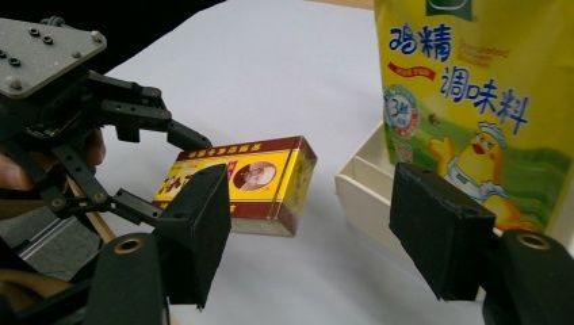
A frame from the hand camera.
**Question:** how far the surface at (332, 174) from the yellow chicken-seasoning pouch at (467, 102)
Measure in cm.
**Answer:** 16.5 cm

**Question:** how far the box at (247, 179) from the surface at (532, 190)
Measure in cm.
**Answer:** 15.6 cm

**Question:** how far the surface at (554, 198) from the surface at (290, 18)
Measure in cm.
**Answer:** 50.8 cm

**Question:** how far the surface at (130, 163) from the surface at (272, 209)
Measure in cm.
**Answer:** 30.7 cm

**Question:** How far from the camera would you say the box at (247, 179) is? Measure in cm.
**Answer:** 19.2 cm

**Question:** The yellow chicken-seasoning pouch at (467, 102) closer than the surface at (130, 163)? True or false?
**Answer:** true

